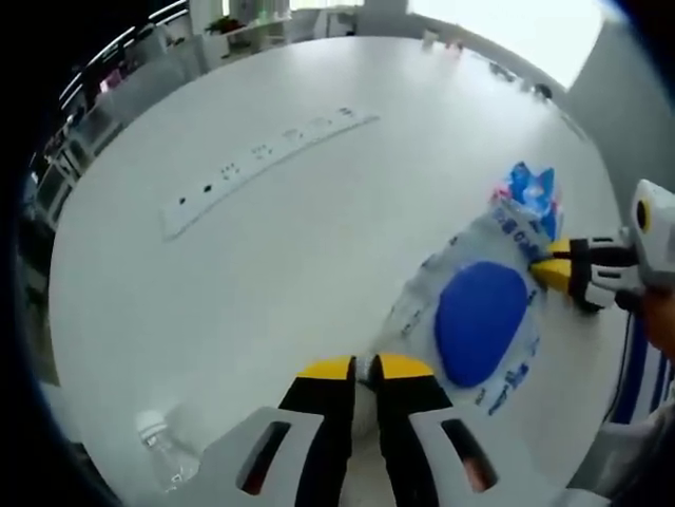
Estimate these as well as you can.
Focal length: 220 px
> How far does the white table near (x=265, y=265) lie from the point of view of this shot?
approx. 16.3 cm
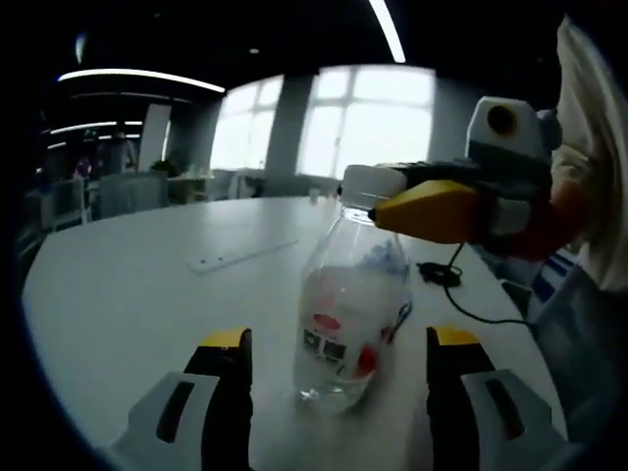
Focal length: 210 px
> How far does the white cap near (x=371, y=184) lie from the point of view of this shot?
approx. 8.5 cm
